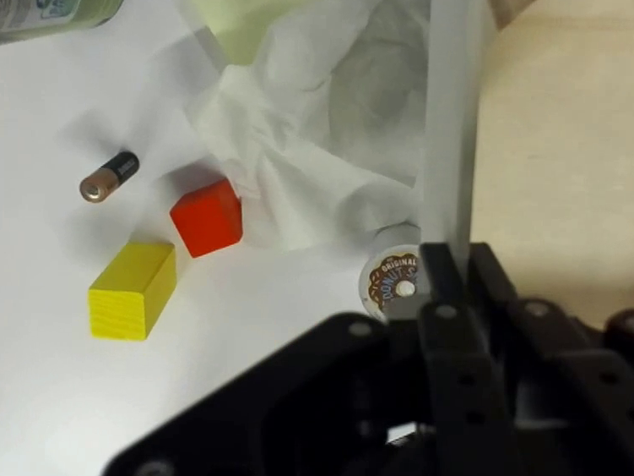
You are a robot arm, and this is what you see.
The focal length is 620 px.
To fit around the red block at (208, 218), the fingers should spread 3.5 centimeters.
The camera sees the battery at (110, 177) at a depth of 30.3 centimeters.
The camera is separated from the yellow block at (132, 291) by 30.2 centimeters.
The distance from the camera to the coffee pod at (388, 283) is 31.6 centimeters.
